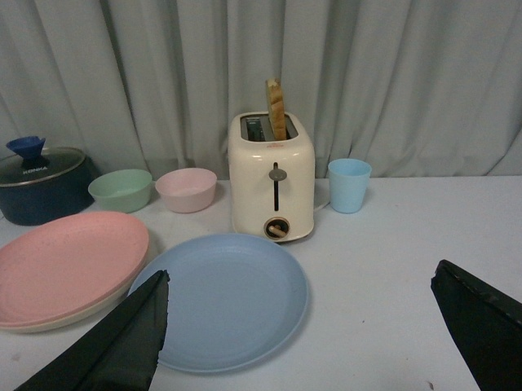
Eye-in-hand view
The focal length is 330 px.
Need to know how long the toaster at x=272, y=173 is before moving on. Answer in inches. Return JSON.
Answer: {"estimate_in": 7}
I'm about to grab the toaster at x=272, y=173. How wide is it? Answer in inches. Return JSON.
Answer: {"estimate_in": 5}
